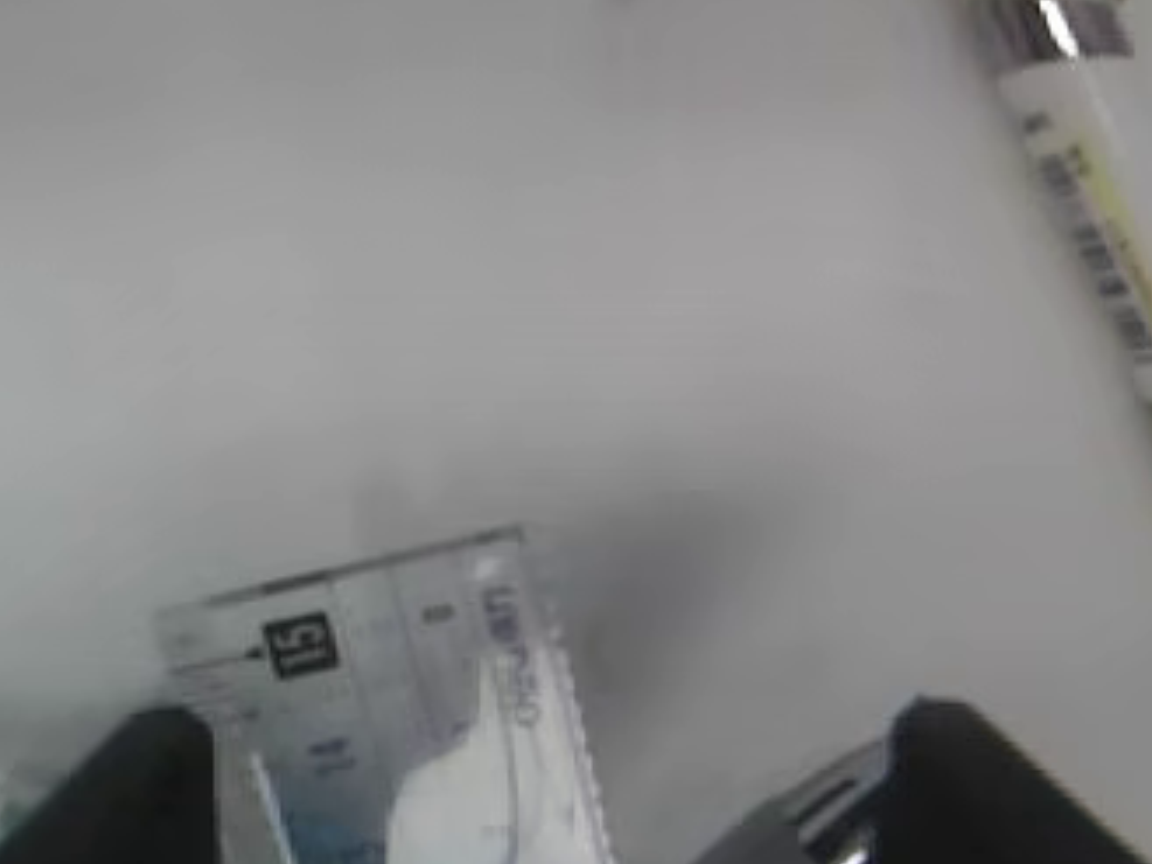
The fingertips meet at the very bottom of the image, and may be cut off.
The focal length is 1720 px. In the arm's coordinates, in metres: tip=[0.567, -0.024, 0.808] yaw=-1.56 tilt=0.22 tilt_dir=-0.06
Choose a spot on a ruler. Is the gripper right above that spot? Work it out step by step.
Ruler: pixel (414, 820)
Spot straight below the gripper: (546, 775)
Gap right in the image ~ -0.010 m
Gap up in the image ~ -0.004 m
Image right, in the arm's axes = (cos(yaw), sin(yaw)) = (cos(-1.56), sin(-1.56)) = (0.011, -1.000)
Image up, in the arm's axes = (-sin(yaw), cos(yaw)) = (1.000, 0.011)
Move = gap right * image right + gap up * image up = -0.010 * (0.011, -1.000) + (-0.004) * (1.000, 0.011) = (-0.004, 0.010) m
Target = tip + move = (0.567, -0.024) + (-0.004, 0.010) = (0.563, -0.014) m
Distance to move = sqrt((-0.004)**2 + 0.010**2) = 0.011 m
Lined up (within 0.02 m)? 0.011 < 0.02, so yes
